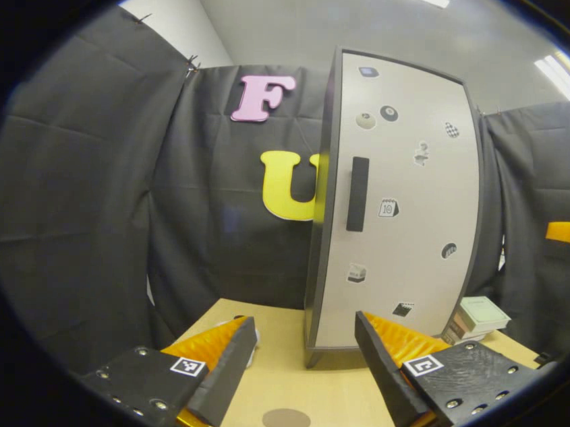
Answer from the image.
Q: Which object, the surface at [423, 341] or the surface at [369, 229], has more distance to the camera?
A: The surface at [369, 229].
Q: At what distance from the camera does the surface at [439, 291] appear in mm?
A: 350 mm.
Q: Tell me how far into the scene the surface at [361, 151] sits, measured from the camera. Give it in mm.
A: 353 mm.
